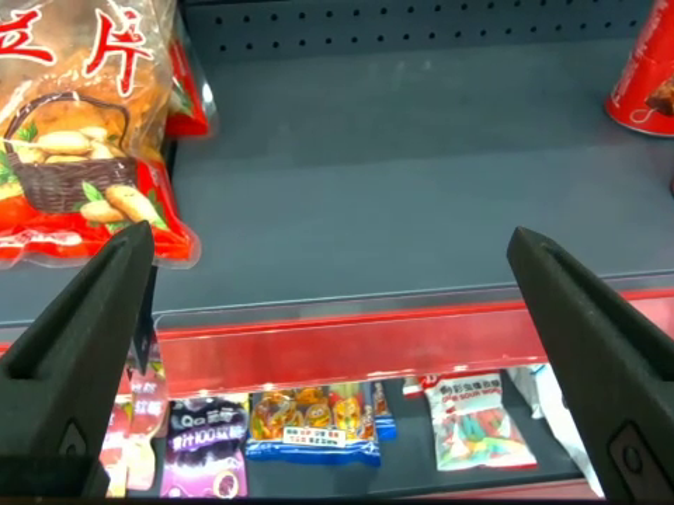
Operator: Estimate the distance from the camera to point column 457, row 213.
Robot: 28.8 centimeters.
Operator: From this vantage point, how far off is point column 239, row 330?
Robot: 22.5 centimeters.
Operator: Please tell me the depth of point column 127, row 275 as seen from the camera.
Robot: 10.3 centimeters.
